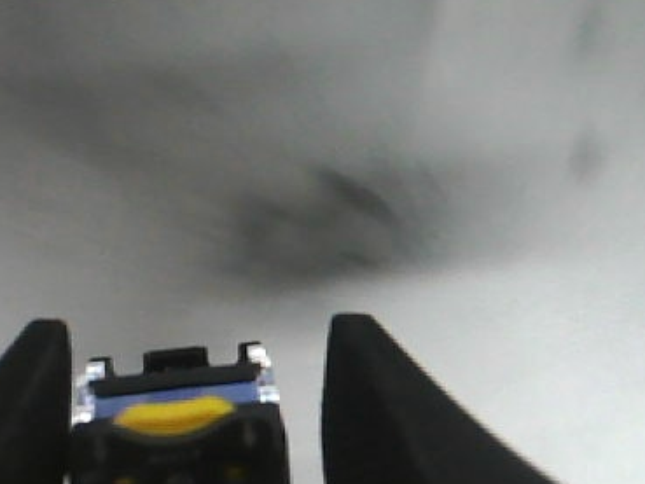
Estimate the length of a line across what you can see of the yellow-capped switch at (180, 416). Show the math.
Real span ≈ 1.4 cm
Opposite edges: (118, 424), (234, 410)
Span in the image = √((234 - 118)² + (424 - 410)²) = 117 px
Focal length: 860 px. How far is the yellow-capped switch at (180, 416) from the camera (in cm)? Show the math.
Depth = focal length · real span / span in the image = 860 · 1.4 / 117 = 10.3 cm
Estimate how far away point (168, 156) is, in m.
0.199
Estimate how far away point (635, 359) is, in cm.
19.1
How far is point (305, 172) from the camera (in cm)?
19.7
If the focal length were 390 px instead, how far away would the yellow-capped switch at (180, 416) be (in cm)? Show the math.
Depth = focal length · real span / span in the image = 390 · 1.4 / 117 = 4.7 cm
